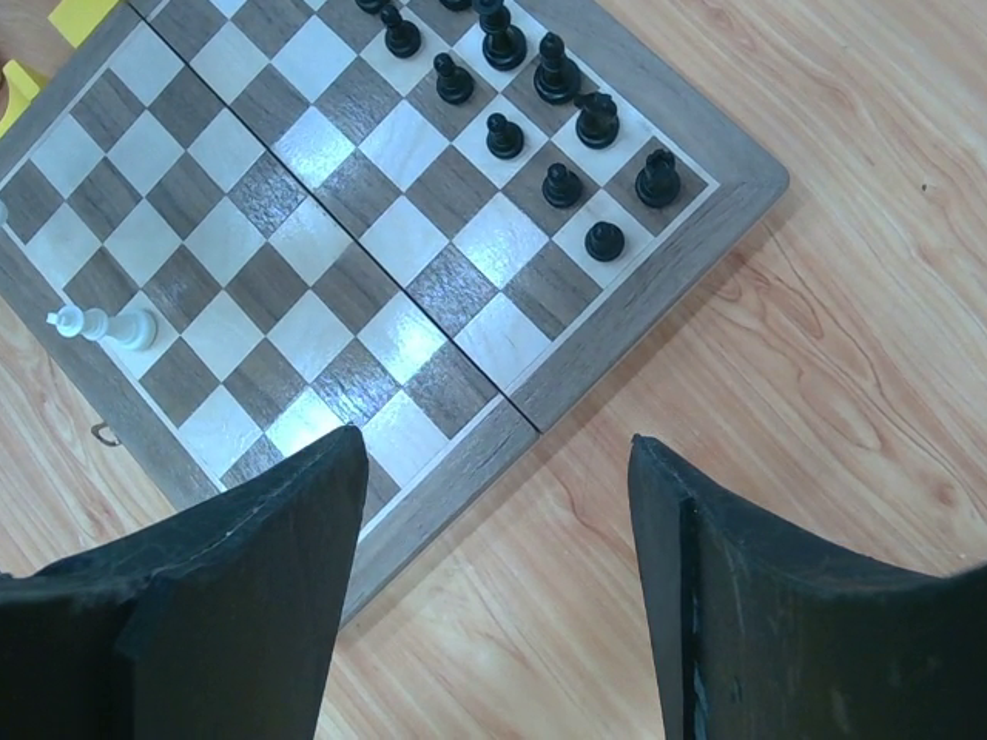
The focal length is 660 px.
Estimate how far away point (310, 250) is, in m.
0.291
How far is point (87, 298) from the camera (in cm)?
31.0
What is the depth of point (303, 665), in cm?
10.7
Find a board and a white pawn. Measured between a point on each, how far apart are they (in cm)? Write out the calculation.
Board: at (242, 178), depth ≈ 29.9 cm
White pawn: at (130, 330), depth ≈ 29.1 cm
Offset in the image plane ≈ 8.4 cm
Depth offset = 29.9 − 29.1 = 0.8 cm
Distance = √(offset in the image plane² + depth offset²) = √(8.4² + 0.8²) = 8.4 cm
